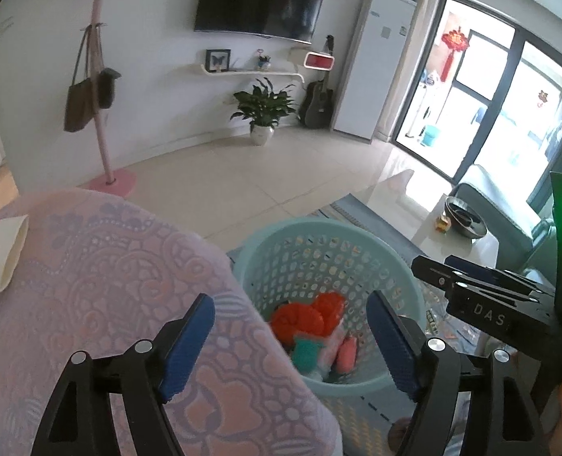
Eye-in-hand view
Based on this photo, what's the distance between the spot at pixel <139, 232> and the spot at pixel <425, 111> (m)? Looks like 3.919 metres.
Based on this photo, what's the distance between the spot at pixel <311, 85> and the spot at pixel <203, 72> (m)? Looks like 1.123 metres.
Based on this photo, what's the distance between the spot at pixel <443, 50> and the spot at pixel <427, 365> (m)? Looks like 4.359 metres.
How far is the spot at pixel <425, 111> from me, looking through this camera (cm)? Close to 290.0 centimetres.
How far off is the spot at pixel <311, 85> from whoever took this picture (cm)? Looks like 209.7 centimetres.
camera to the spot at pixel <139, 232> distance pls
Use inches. It's 7.8 inches away.
